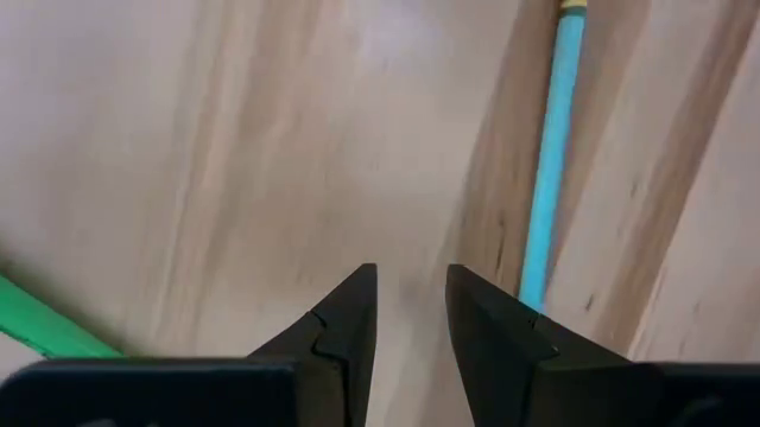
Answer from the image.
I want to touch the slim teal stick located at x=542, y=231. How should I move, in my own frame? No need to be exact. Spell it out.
right: four centimetres, up: one centimetre and forward: two centimetres
